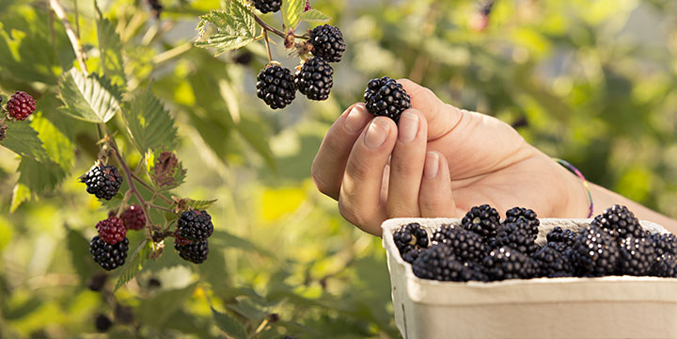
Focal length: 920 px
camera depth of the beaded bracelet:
48.2 cm
